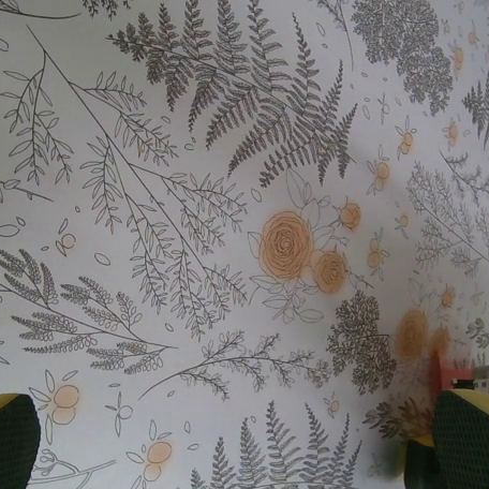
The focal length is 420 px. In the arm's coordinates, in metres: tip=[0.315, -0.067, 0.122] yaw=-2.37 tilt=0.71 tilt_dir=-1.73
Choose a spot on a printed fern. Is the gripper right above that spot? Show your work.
Printed fern: pixel (240, 80)
Where the gripper would land: (91, 326)
Offset right in the image: about 0.080 m
Offset up in the image: about 0.121 m
Image right, in the arm's axes = (cos(yaw), sin(yaw)) = (cos(-2.37), sin(-2.37)) = (-0.717, -0.697)
Image up, in the arm's axes = (-sin(yaw), cos(yaw)) = (0.697, -0.717)
Move = offset right * image right + offset up * image up = 0.080 * (-0.717, -0.697) + 0.121 * (0.697, -0.717) = (0.027, -0.143) m
Target = tip + move = (0.315, -0.067) + (0.027, -0.143) = (0.342, -0.210) m
Distance to move = sqrt(0.027^2 + (-0.143)^2) = 0.146 m
Lined up (within 0.02 m)? 0.146 >= 0.02, so no
